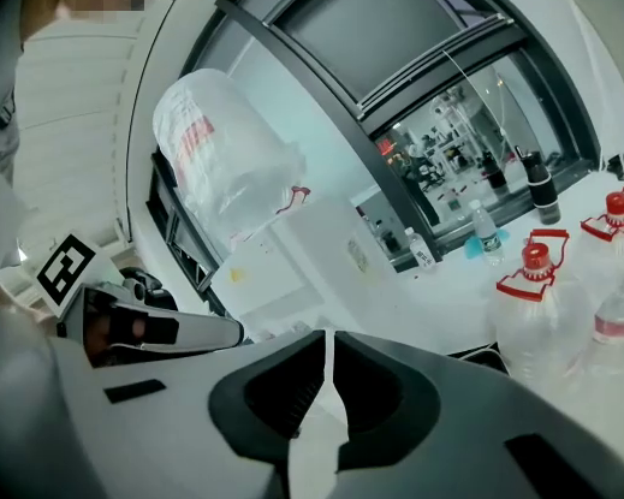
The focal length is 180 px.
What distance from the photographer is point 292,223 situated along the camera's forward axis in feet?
0.79

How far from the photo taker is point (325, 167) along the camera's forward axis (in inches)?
34.79

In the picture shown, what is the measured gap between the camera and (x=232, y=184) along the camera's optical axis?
33.8cm

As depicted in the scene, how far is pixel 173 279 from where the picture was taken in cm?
225.1

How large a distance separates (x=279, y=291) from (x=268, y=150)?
27.6 centimetres

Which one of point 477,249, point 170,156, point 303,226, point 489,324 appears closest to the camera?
point 303,226

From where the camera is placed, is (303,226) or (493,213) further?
(493,213)

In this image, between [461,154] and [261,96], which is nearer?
[461,154]

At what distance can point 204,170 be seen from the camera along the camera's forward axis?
0.33 m

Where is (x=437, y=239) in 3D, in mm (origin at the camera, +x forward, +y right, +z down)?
(731, 581, -44)

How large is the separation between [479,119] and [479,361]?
105.8 cm

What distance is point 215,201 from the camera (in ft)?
1.15

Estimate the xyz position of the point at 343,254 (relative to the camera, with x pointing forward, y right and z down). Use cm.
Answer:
(29.5, 5.1, 0.8)

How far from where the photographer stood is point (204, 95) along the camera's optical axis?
0.30m

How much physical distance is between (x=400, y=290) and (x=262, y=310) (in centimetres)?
34.2

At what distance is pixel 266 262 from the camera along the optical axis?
0.27 m

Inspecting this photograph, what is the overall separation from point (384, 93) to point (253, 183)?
25.90 inches
